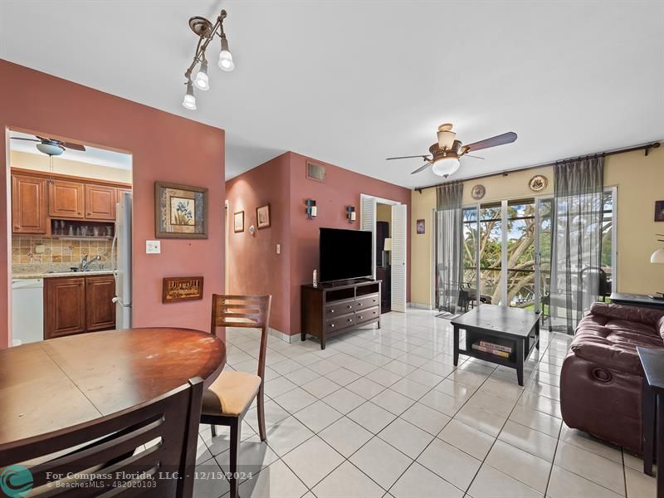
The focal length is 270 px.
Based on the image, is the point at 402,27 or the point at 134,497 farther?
the point at 402,27

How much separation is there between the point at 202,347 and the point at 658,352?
2.47 meters

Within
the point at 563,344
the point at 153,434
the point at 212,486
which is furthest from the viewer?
the point at 563,344

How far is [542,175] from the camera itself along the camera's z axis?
170 inches

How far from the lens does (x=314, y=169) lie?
3973 millimetres

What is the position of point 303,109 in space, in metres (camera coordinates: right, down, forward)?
(-0.28, -1.37, 2.64)

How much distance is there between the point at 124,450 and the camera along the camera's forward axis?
542mm

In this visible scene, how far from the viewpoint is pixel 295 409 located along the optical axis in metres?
2.15

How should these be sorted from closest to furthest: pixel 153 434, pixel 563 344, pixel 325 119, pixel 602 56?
pixel 153 434
pixel 602 56
pixel 325 119
pixel 563 344

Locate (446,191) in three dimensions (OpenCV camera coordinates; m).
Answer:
(2.28, -1.15, 5.33)

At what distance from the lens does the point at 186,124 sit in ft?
9.20

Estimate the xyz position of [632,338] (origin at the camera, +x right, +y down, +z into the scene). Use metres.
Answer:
(2.62, 0.78, 2.33)

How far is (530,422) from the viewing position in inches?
78.6

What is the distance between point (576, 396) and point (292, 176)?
139 inches

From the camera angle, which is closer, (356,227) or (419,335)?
(419,335)

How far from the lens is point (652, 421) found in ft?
4.52

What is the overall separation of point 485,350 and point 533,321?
71cm

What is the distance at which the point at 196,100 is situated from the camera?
2.45 m

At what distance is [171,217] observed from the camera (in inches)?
106

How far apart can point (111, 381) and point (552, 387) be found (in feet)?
11.0

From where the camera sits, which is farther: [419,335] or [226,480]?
[419,335]

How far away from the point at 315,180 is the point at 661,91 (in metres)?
3.52

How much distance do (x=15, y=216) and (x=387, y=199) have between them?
18.7 ft
